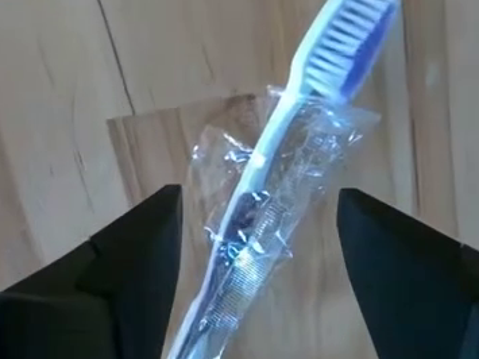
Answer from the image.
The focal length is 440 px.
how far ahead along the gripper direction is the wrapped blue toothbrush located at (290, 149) 0.026 meters.
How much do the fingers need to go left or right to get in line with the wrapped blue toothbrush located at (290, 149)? Right 0.010 meters.
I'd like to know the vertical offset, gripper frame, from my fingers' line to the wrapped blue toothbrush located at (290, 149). Up 0.007 meters.
